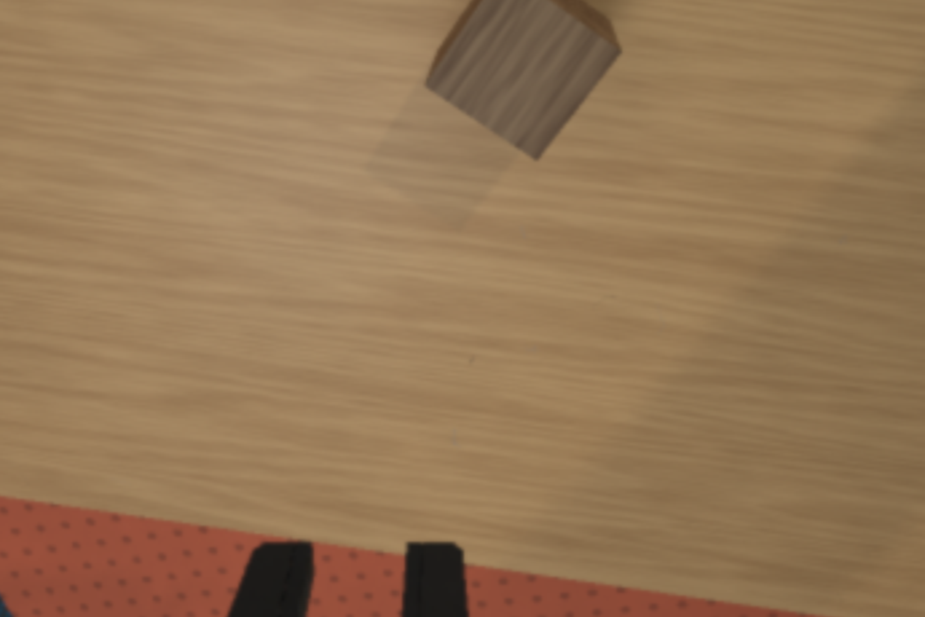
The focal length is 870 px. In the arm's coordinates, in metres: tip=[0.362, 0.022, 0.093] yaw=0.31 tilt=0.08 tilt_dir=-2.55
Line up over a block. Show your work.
Block: at (524, 54)
Spot straight below the gripper: (458, 119)
Error right in the picture ≈ 0.017 m
Error up in the picture ≈ 0.026 m
Picture right, in the arm's axes = (cos(yaw), sin(yaw)) = (cos(0.31), sin(0.31)) = (0.952, 0.305)
Picture up, in the arm's axes = (-sin(yaw), cos(yaw)) = (-0.305, 0.952)
Move = error right · picture right + error up · picture up = 0.017 · (0.952, 0.305) + 0.026 · (-0.305, 0.952) = (0.008, 0.030) m
Target = tip + move = (0.362, 0.022) + (0.008, 0.030) = (0.370, 0.052) m
Length of the move = √(0.008² + 0.030²) = 0.031 m
Lined up before moving (within 0.02 m)? 0.031 ≥ 0.02, so no
